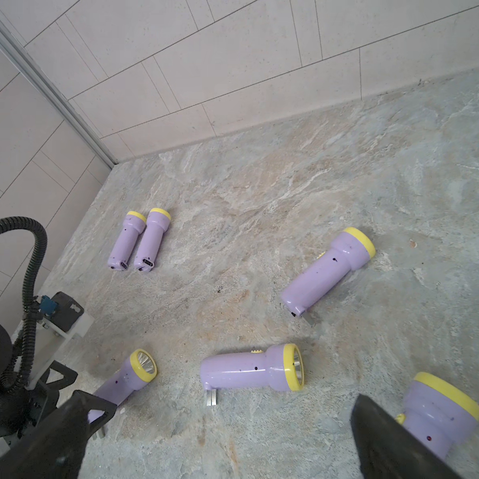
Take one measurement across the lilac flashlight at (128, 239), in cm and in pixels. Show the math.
Physical size ~ 12.2 cm
Edge pixels: (116, 269), (139, 212)
Size in pixels = sqrt((139 - 116)**2 + (269 - 212)**2) = 61 px
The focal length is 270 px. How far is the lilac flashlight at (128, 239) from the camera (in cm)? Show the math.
Distance from the camera = focal length * physical size / size in pixels = 270 * 12.2 / 61 = 54.0 cm
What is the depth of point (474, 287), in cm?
28.1
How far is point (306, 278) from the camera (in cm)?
33.6
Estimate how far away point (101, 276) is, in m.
0.60
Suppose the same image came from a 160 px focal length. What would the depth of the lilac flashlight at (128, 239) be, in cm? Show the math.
Distance from the camera = focal length * physical size / size in pixels = 160 * 12.2 / 61 = 32.0 cm
